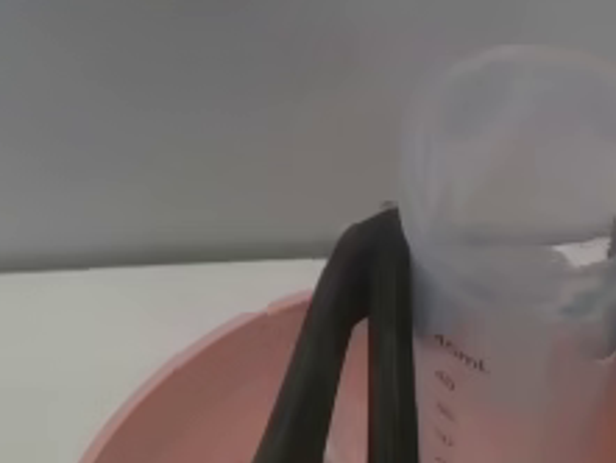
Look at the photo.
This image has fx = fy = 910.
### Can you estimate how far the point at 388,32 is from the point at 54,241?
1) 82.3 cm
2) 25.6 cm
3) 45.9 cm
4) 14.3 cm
4

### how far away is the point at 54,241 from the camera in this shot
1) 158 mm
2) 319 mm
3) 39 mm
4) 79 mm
2

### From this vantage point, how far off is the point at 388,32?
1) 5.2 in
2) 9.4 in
2

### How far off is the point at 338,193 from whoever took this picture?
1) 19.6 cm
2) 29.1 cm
2

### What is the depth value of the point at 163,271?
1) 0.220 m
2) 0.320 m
2

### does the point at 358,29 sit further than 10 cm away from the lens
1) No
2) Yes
2

